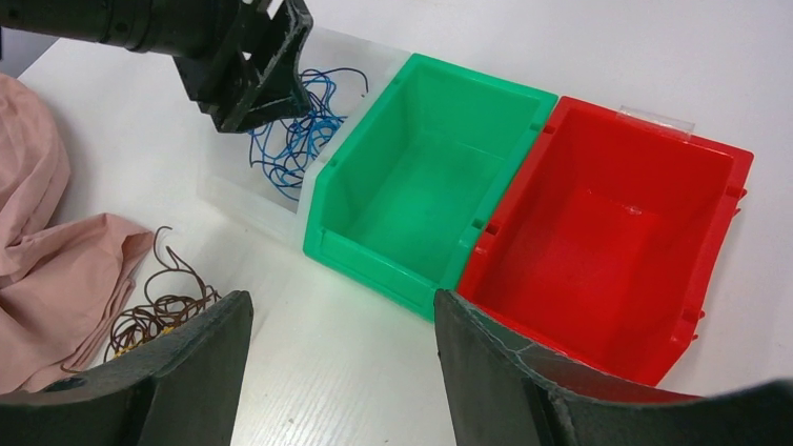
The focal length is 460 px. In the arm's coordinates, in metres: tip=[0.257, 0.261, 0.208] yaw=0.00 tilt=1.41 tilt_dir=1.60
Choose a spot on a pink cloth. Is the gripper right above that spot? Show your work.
Pink cloth: pixel (17, 287)
Going straight down, the gripper lands at: (395, 408)
Gap right in the image ≈ -0.331 m
Gap up in the image ≈ 0.109 m
Image right, in the arm's axes = (cos(yaw), sin(yaw)) = (cos(0.00), sin(0.00)) = (1.000, 0.000)
Image up, in the arm's axes = (-sin(yaw), cos(yaw)) = (0.000, 1.000)
Move = gap right · image right + gap up · image up = -0.331 · (1.000, 0.000) + 0.109 · (0.000, 1.000) = (-0.331, 0.109) m
Goal = tip + move = (0.257, 0.261) + (-0.331, 0.109) = (-0.074, 0.370) m
Distance to move = √((-0.331)² + 0.109²) = 0.348 m
Lined up (within 0.02 m)? 0.348 ≥ 0.02, so no
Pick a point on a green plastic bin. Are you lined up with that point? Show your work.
Green plastic bin: pixel (413, 181)
Going straight down, the gripper lands at: (395, 408)
Gap right in the image ≈ 0.027 m
Gap up in the image ≈ 0.190 m
Image right, in the arm's axes = (cos(yaw), sin(yaw)) = (cos(0.00), sin(0.00)) = (1.000, 0.000)
Image up, in the arm's axes = (-sin(yaw), cos(yaw)) = (0.000, 1.000)
Move = gap right · image right + gap up · image up = 0.027 · (1.000, 0.000) + 0.190 · (0.000, 1.000) = (0.027, 0.190) m
Goal = tip + move = (0.257, 0.261) + (0.027, 0.190) = (0.284, 0.451) m
Distance to move = √(0.027² + 0.190²) = 0.192 m
Lined up (within 0.02 m)? 0.192 ≥ 0.02, so no
